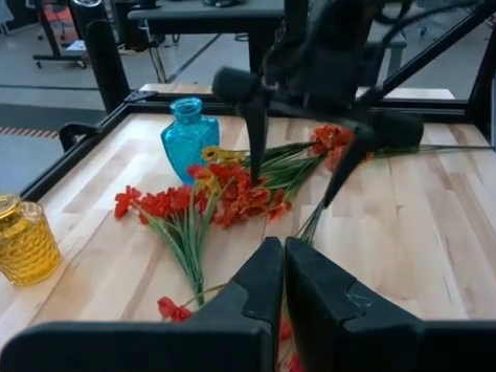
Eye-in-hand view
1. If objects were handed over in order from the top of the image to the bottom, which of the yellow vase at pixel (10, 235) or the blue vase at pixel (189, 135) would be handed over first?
the blue vase
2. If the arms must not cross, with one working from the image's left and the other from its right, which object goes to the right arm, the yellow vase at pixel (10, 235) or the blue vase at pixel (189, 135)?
the blue vase
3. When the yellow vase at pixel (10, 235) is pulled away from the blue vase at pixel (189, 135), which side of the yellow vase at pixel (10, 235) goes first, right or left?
left
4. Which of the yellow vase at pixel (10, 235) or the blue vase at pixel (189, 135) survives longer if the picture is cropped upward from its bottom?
the blue vase
